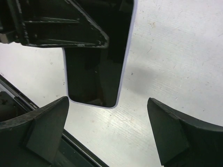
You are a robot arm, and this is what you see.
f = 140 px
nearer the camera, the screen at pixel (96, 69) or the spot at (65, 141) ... The screen at pixel (96, 69)
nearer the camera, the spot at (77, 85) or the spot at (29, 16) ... The spot at (29, 16)
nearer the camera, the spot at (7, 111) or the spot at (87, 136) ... The spot at (87, 136)
